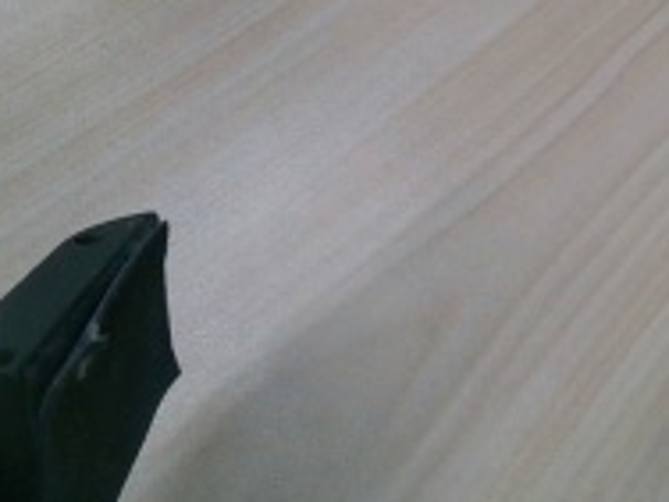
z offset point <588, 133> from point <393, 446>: 3.4 cm.
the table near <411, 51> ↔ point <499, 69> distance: 2.1 cm.
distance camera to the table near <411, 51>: 17.6 cm.
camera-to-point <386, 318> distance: 14.9 cm.
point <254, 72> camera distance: 16.8 cm.
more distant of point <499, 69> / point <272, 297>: Point <499, 69>.
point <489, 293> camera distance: 15.4 cm.
